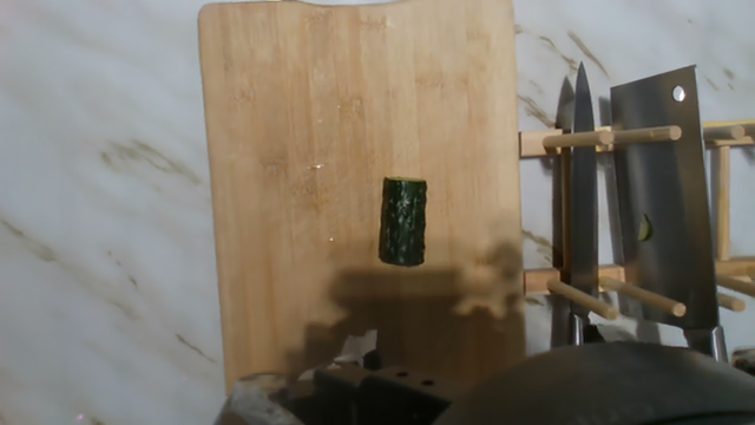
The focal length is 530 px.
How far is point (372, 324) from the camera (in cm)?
41.5
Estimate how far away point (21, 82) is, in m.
0.40
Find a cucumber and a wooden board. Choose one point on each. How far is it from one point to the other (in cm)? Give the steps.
Cucumber: at (405, 190), depth: about 37.9 cm
Wooden board: at (360, 93), depth: about 40.2 cm
Offset across the image: about 8.1 cm
Depth offset = 40.2 - 37.9 = 2.3 cm
Distance = sqrt(offset across the image^2 + depth offset^2) = sqrt(8.1^2 + 2.3^2) = 8.4 cm
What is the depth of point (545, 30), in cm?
42.9
